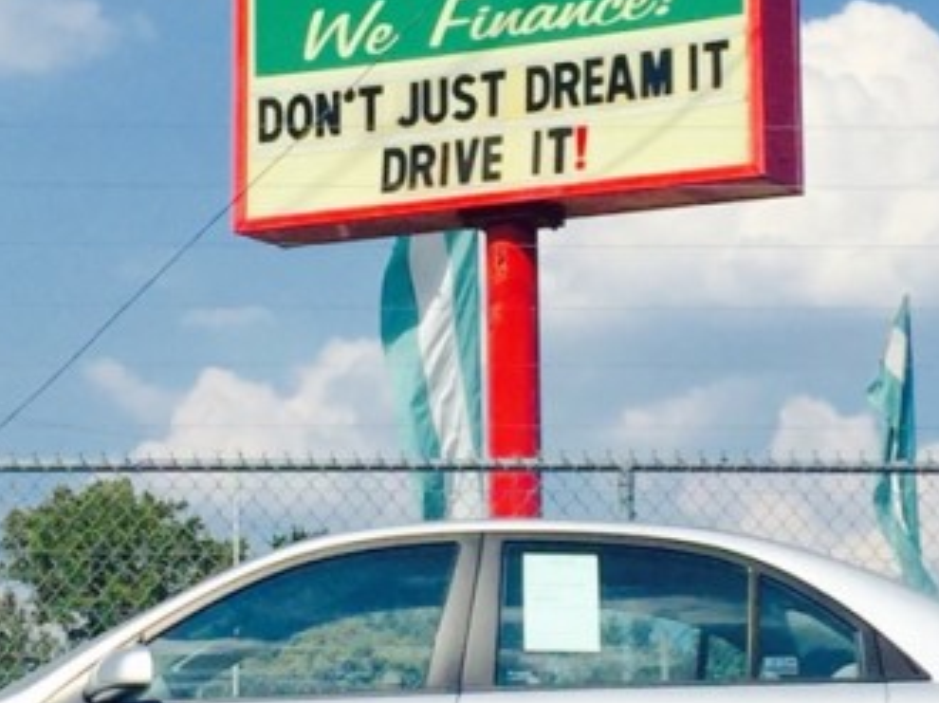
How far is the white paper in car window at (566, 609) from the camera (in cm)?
720.3
